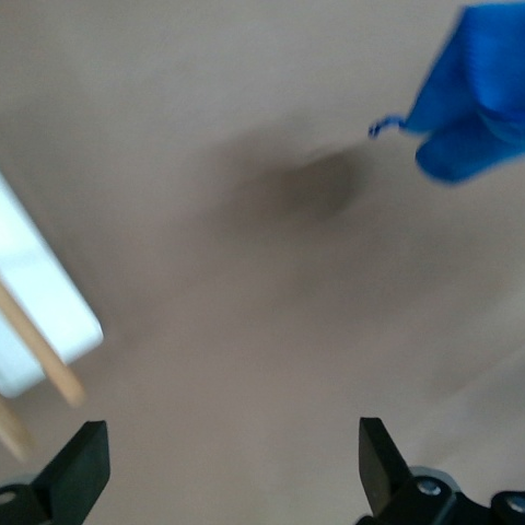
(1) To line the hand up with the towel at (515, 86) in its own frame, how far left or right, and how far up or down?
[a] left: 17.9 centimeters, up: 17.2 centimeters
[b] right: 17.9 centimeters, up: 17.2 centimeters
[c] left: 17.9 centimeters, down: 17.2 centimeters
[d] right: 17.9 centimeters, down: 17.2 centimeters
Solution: [b] right: 17.9 centimeters, up: 17.2 centimeters
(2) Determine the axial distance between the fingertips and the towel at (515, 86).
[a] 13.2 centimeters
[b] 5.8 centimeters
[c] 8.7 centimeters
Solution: [a] 13.2 centimeters
